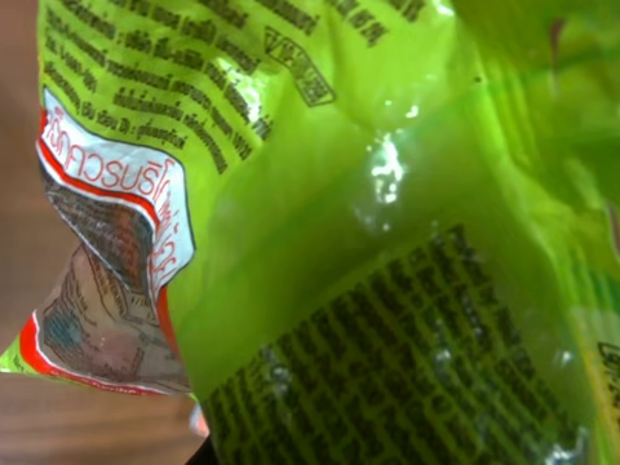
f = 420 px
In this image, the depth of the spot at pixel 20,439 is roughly 39.2cm.
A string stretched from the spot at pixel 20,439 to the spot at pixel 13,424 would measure 1.6cm.
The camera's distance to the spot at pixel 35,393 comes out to 40.4cm.
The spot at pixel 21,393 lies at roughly 39.7cm from the camera.
